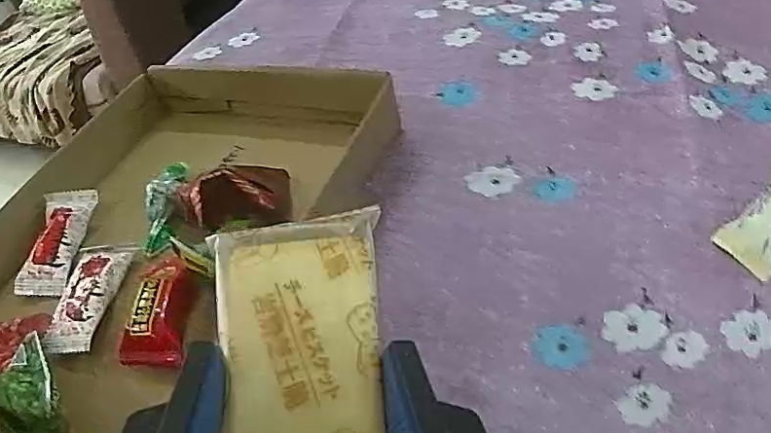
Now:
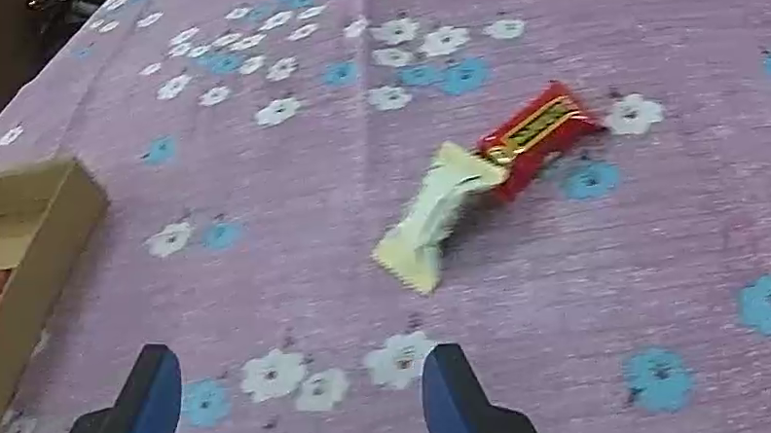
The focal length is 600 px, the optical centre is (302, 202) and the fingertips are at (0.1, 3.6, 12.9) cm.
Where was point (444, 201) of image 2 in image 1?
out of view
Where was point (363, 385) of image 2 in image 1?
[720, 349]
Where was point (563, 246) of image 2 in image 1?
out of view
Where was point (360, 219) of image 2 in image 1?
[697, 206]
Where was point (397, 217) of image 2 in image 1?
[737, 212]
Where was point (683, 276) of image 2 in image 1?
out of view
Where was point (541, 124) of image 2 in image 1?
out of view
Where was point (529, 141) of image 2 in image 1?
out of view
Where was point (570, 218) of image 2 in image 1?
out of view
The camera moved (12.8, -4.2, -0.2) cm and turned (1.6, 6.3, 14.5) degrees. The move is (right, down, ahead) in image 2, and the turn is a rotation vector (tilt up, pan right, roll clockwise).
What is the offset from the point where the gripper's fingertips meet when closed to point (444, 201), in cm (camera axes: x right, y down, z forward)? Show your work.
Same point in image 1: out of view, so can't triangulate
Estimated depth: about 21.5 cm
Right of the camera = (x - centre x) * depth / focal length = (444 - 302) * 21.5 / 600 = 5.1 cm
Down from the camera = (y - centre y) * depth / focal length = (201 - 202) * 21.5 / 600 = 0.0 cm
Offset = (right, down, depth) - fingertips = (5.1, 0.0, 21.5) - (0.1, 3.6, 12.9) = (5.0, -3.6, 8.6) cm
Between the fingers? no
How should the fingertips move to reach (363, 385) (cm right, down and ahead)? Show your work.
Same point in image 1: (720, 349)
Lens distortion: too large to triangulate
Estimated depth: about 20.2 cm
Right of the camera: about 2.1 cm
Down from the camera: about 6.4 cm
Offset = (right, down, depth) - fingertips = (2.1, 6.4, 20.2) - (0.1, 3.6, 12.9) = (2.0, 2.8, 7.3) cm
Between the fingers? no
